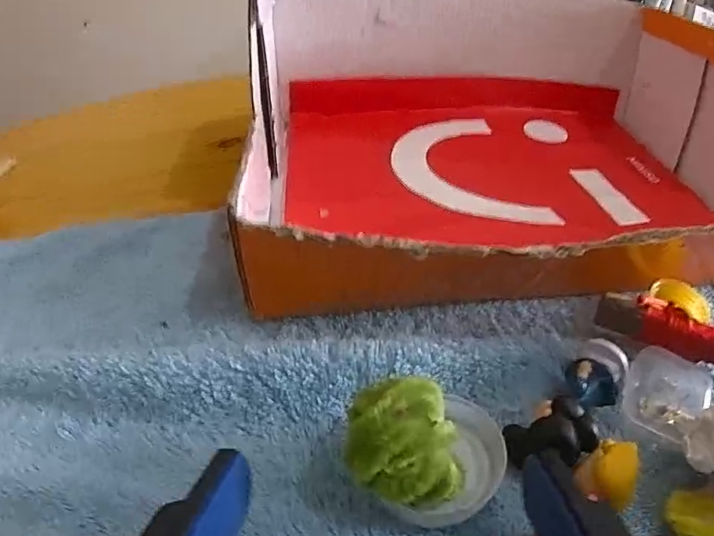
Which side should I shove the box at [678, 82] from, left or right, so it slides out of the frame across the closer side edge?
left
Tapping the box at [678, 82] on its right edge sends it which way, toward the centre or away from the centre of the image?
toward the centre
